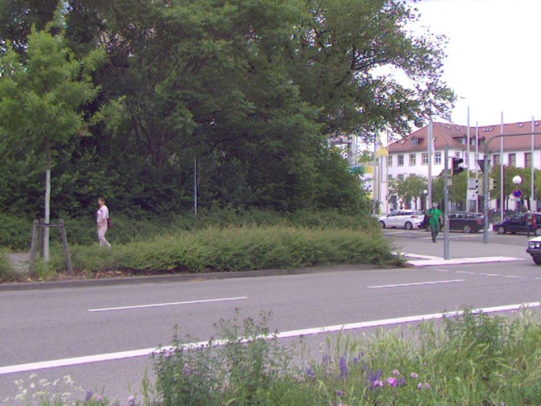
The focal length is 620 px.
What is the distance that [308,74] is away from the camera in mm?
29316

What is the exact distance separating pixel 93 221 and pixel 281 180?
950 centimetres

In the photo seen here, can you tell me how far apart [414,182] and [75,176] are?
209 ft

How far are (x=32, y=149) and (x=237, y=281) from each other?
10.8m

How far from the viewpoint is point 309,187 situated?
90.6ft

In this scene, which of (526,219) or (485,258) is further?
(526,219)

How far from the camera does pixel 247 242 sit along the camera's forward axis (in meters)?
15.0

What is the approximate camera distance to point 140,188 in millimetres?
21974

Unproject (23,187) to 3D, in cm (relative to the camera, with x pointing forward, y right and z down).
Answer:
(1836, -772, -46)

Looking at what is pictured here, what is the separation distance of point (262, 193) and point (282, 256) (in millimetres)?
8895

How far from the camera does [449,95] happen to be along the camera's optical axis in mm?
35853

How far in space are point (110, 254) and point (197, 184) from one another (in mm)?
10077

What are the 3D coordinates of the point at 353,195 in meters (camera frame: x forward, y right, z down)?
(28.67, 3.62, -0.33)

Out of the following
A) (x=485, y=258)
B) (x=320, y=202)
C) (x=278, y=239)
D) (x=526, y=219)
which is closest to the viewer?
(x=278, y=239)

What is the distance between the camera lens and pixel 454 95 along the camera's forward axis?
35.6m

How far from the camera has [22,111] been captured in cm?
1199

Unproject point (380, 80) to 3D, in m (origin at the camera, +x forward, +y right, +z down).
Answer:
(37.62, 6.33, -6.95)

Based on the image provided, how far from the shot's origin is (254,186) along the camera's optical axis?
2396cm

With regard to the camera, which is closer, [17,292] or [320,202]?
[17,292]

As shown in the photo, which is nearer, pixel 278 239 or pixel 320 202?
pixel 278 239

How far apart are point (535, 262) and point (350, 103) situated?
2006 centimetres

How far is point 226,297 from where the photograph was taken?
33.0 feet

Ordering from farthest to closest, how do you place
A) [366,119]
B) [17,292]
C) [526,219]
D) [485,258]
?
[526,219]
[366,119]
[485,258]
[17,292]
